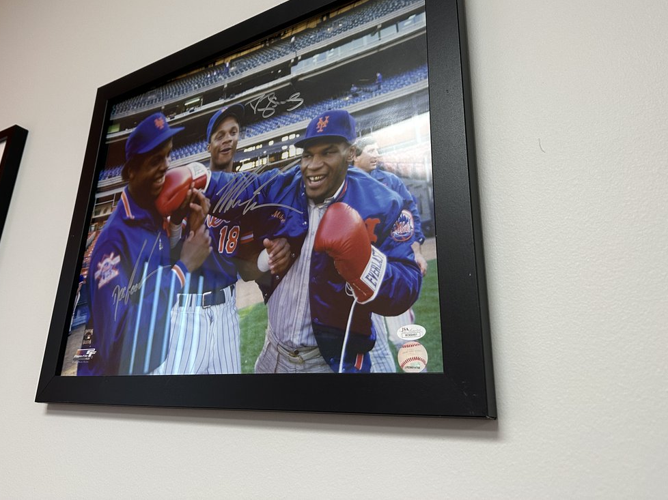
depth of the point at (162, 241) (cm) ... 90.7
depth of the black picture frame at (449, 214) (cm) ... 69.5
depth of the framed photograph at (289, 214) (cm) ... 80.5
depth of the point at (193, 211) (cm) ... 89.6
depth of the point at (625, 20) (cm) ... 68.5
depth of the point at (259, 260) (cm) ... 80.8
